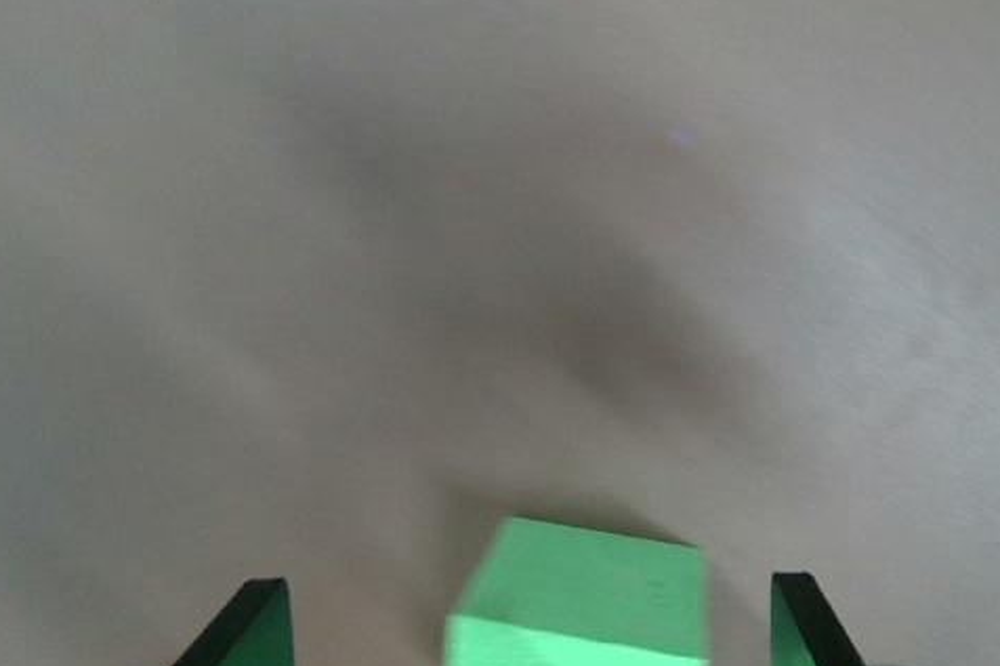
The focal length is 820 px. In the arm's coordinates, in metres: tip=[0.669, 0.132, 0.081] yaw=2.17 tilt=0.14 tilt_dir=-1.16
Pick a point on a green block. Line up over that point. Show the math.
Green block: at (576, 646)
Where the gripper would land: (584, 464)
Error right in the image ≈ 0.005 m
Error up in the image ≈ -0.028 m
Image right, in the arm's axes = (cos(yaw), sin(yaw)) = (cos(2.17), sin(2.17)) = (-0.564, 0.826)
Image up, in the arm's axes = (-sin(yaw), cos(yaw)) = (-0.826, -0.564)
Move = error right × image right + error up × image up = 0.005 × (-0.564, 0.826) + (-0.028) × (-0.826, -0.564) = (0.020, 0.020) m
Goal = tip + move = (0.669, 0.132) + (0.020, 0.020) = (0.689, 0.152) m
Length of the move = √(0.020² + 0.020²) = 0.028 m
Lined up to begin with (within 0.02 m)? 0.028 ≥ 0.02, so no
